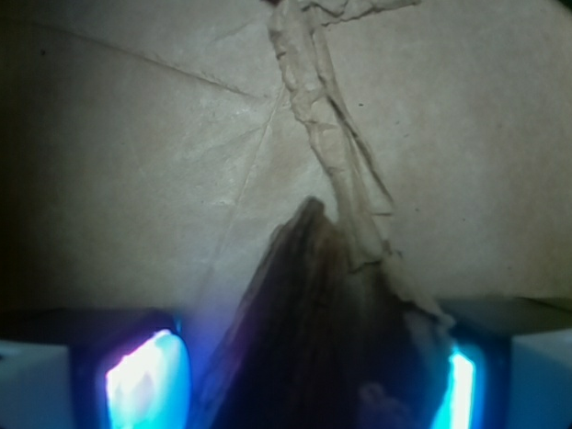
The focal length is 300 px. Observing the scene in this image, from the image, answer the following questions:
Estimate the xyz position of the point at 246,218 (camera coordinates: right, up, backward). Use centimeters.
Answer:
(-0.8, -0.1, -6.2)

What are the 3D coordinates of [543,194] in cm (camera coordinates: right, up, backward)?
(5.7, 0.5, -6.4)

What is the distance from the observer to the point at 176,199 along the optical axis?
6.2 cm

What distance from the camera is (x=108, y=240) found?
62 millimetres

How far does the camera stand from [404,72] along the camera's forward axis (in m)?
0.064

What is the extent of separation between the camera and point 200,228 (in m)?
0.062

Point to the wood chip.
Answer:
[316,337]

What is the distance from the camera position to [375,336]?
0.058m

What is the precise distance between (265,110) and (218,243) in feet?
0.095

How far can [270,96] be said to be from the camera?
0.204 ft

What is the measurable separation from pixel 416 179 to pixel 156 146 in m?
0.055

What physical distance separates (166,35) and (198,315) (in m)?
0.059

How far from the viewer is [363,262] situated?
0.061 meters

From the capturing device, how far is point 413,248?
0.208ft

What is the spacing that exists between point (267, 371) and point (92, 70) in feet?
0.239
